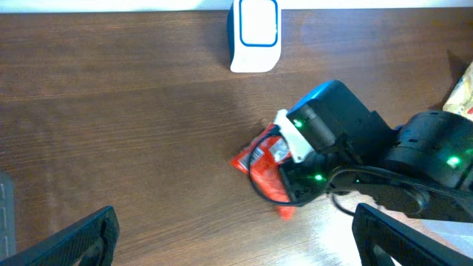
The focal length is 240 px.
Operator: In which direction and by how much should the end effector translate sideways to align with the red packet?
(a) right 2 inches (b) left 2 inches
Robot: a
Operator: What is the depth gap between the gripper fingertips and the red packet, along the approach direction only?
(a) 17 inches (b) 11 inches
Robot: b
